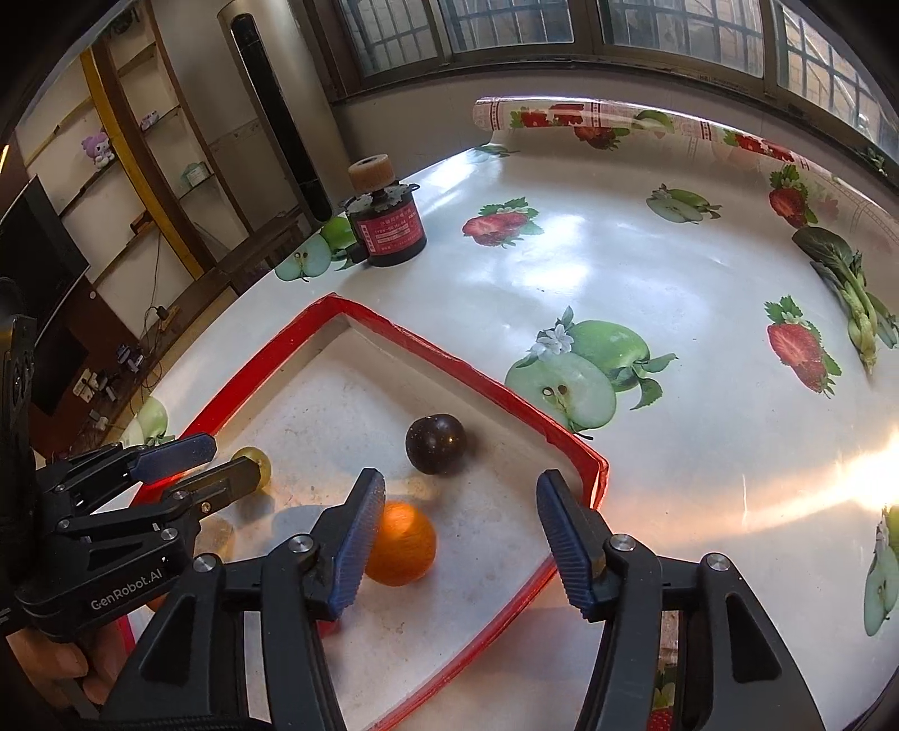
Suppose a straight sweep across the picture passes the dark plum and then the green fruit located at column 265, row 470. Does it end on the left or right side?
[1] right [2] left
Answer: 2
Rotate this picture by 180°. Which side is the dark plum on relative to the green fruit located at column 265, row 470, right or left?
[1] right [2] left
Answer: 2
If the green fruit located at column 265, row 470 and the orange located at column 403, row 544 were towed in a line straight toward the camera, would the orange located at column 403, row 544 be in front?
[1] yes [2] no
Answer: 1
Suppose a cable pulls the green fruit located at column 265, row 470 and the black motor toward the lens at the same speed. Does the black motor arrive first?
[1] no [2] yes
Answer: 1
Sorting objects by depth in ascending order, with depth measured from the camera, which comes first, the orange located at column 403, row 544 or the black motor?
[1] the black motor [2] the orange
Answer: 2
